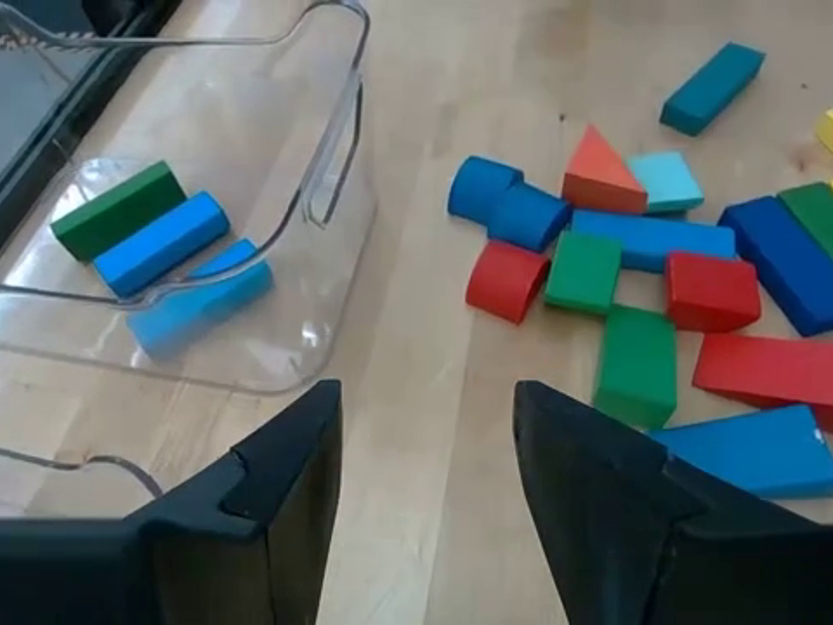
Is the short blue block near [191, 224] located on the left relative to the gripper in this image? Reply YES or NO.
YES
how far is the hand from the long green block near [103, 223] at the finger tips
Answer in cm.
27.9
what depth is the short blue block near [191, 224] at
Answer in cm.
31.1
